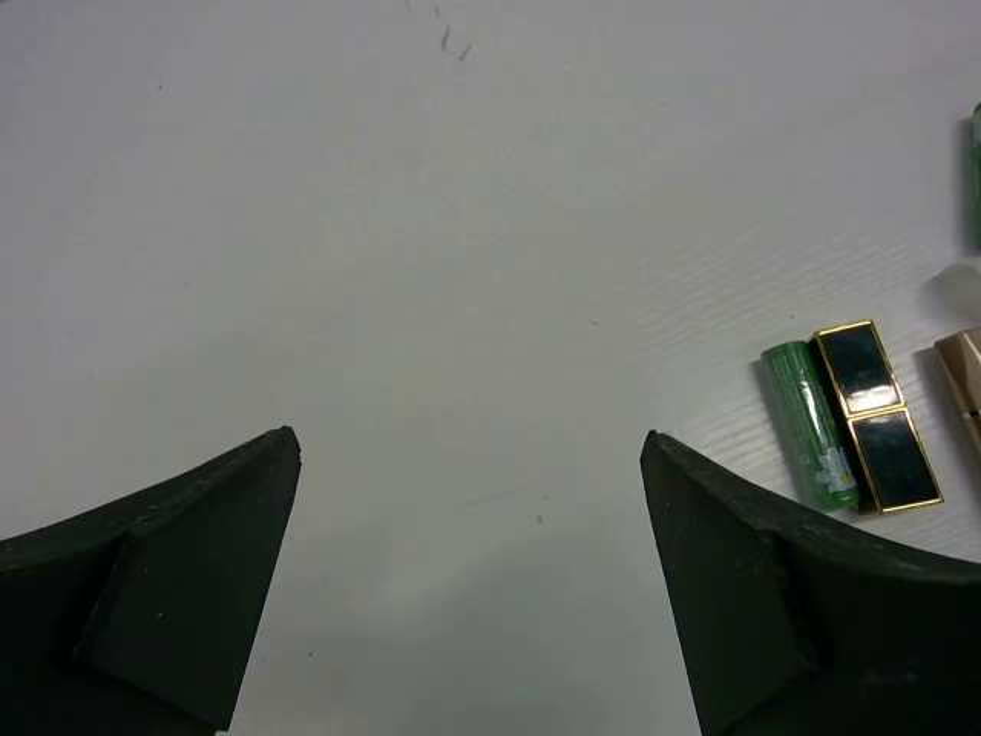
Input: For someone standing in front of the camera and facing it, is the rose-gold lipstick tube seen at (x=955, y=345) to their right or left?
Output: left
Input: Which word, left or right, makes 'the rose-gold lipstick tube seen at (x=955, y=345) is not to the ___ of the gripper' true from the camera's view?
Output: left
